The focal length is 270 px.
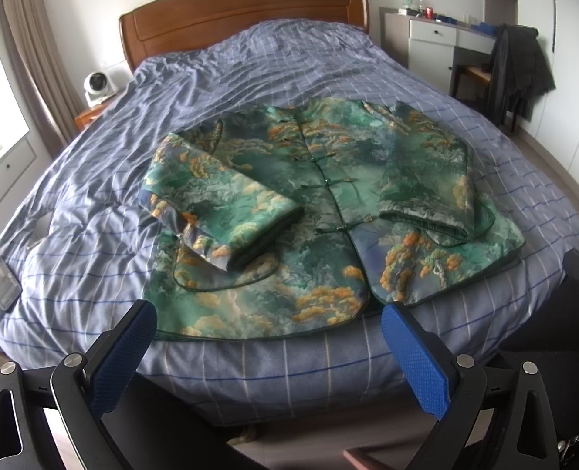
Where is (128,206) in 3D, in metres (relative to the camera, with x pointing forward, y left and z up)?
(0.467, 0.320, 0.054)

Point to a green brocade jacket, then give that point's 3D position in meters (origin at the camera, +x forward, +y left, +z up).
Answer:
(326, 208), at (0.388, -0.055, 0.038)

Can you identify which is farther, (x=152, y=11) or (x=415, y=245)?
(x=152, y=11)

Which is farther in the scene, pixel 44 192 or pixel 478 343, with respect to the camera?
pixel 44 192

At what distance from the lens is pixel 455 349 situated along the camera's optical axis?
285mm

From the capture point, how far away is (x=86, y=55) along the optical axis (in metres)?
1.39

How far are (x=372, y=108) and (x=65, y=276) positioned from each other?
76.6 cm

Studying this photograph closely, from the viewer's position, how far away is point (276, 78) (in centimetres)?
96.4

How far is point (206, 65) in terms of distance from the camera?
4.187ft

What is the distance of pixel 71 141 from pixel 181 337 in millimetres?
2362

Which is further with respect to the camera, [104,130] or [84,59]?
[84,59]

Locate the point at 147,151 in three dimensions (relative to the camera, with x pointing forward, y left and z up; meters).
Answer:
(0.596, 0.361, 0.214)

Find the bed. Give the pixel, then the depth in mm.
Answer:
(279, 378), 281 mm

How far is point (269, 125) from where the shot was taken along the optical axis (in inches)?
23.86

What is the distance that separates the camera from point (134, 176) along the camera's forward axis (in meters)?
0.53

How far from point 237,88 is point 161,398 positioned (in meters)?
0.99

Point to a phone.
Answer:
[2,287]

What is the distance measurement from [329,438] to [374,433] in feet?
0.42

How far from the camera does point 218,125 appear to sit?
1.932 feet

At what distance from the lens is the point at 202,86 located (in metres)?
1.01
